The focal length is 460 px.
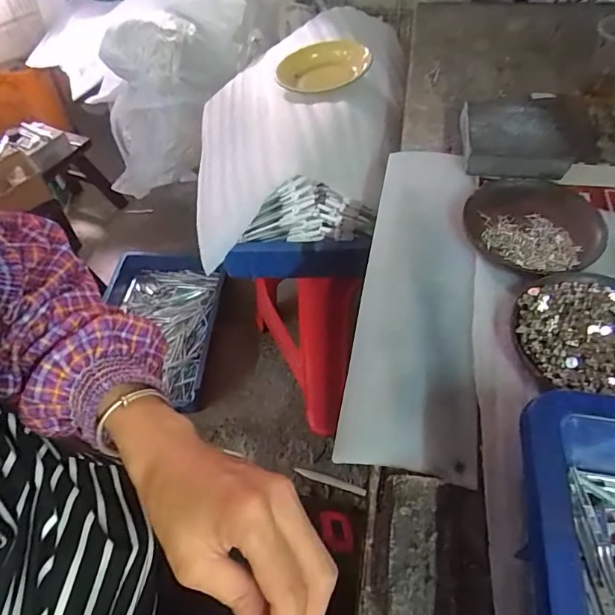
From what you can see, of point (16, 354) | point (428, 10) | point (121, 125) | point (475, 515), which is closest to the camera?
point (475, 515)

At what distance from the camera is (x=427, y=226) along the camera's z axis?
42.6 cm

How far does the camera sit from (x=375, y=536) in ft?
0.918

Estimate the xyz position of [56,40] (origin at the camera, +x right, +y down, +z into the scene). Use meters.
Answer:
(-0.747, -0.794, 1.380)

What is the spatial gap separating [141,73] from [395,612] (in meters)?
1.029

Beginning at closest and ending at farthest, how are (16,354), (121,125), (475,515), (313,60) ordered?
(475,515)
(16,354)
(313,60)
(121,125)

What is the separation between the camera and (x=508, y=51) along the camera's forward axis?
0.646 m

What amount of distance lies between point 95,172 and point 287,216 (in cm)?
103.7

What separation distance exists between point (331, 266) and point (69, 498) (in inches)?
14.49

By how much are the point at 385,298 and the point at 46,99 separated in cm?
155.8

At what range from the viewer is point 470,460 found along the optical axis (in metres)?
0.302

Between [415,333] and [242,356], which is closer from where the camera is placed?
[415,333]

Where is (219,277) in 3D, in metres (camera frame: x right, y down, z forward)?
(-0.224, -0.077, 1.187)

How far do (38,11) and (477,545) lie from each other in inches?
68.74

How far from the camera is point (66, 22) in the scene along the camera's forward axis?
4.622 feet

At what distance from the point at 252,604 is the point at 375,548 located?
79 mm

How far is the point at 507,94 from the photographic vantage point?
592 mm

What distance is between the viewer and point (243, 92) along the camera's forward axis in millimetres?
735

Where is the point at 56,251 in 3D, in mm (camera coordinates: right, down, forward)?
(-184, -41, 340)

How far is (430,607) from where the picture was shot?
245mm

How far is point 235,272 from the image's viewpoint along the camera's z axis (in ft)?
1.964

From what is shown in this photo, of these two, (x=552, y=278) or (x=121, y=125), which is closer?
(x=552, y=278)

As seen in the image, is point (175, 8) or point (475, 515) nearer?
point (475, 515)
